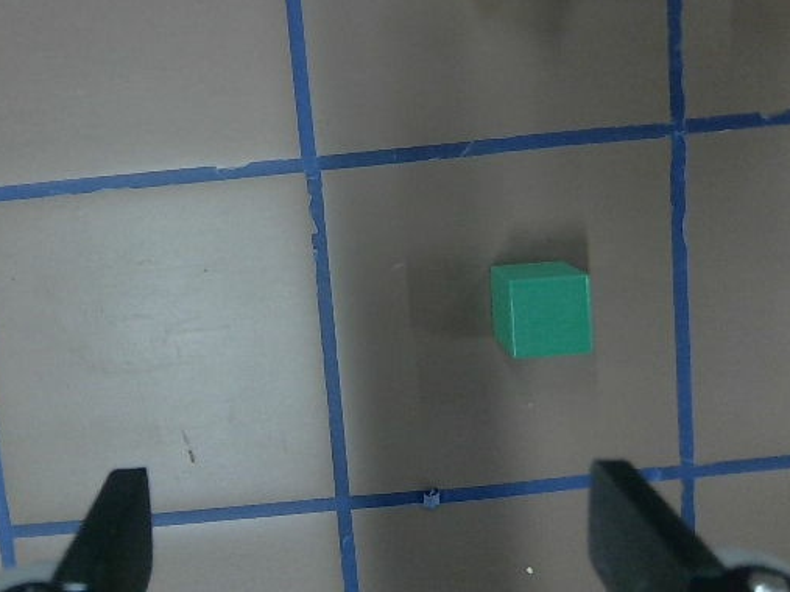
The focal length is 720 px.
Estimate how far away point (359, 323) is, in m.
0.490
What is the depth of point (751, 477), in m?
0.502
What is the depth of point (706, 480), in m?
0.502
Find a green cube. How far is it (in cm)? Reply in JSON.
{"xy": [541, 299], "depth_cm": 43.6}
